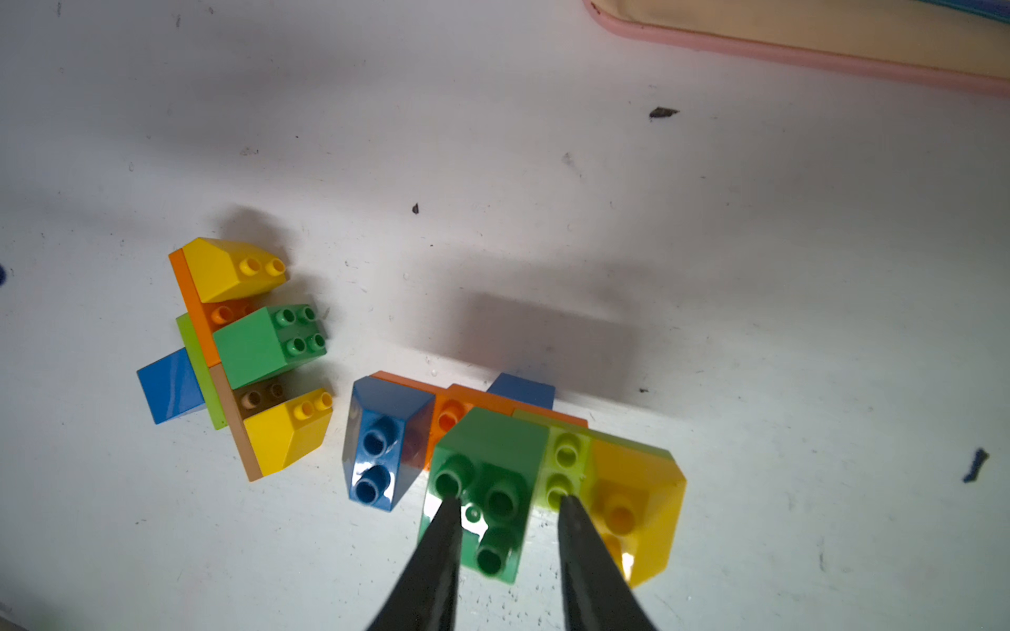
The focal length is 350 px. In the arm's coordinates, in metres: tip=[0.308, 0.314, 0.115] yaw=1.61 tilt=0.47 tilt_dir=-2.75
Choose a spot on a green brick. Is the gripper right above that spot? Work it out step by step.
Green brick: pixel (492, 464)
Where the gripper would land: (507, 513)
Offset right in the image ≈ -0.005 m
Offset up in the image ≈ 0.011 m
Image right, in the arm's axes = (cos(yaw), sin(yaw)) = (cos(1.61), sin(1.61)) = (-0.039, 0.999)
Image up, in the arm's axes = (-sin(yaw), cos(yaw)) = (-0.999, -0.039)
Move = offset right * image right + offset up * image up = -0.005 * (-0.039, 0.999) + 0.011 * (-0.999, -0.039) = (-0.011, -0.005) m
Target = tip + move = (0.308, 0.314) + (-0.011, -0.005) = (0.297, 0.309) m
Length of the move = sqrt((-0.011)^2 + (-0.005)^2) = 0.012 m
Lined up (within 0.02 m)? 0.012 < 0.02, so yes
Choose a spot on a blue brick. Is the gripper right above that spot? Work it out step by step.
Blue brick: pixel (383, 437)
Where the gripper would land: (507, 513)
Offset right in the image ≈ -0.045 m
Offset up in the image ≈ 0.011 m
Image right, in the arm's axes = (cos(yaw), sin(yaw)) = (cos(1.61), sin(1.61)) = (-0.039, 0.999)
Image up, in the arm's axes = (-sin(yaw), cos(yaw)) = (-0.999, -0.039)
Move = offset right * image right + offset up * image up = -0.045 * (-0.039, 0.999) + 0.011 * (-0.999, -0.039) = (-0.009, -0.045) m
Target = tip + move = (0.308, 0.314) + (-0.009, -0.045) = (0.299, 0.269) m
Length of the move = sqrt((-0.009)^2 + (-0.045)^2) = 0.046 m
Lined up (within 0.02 m)? 0.046 >= 0.02, so no
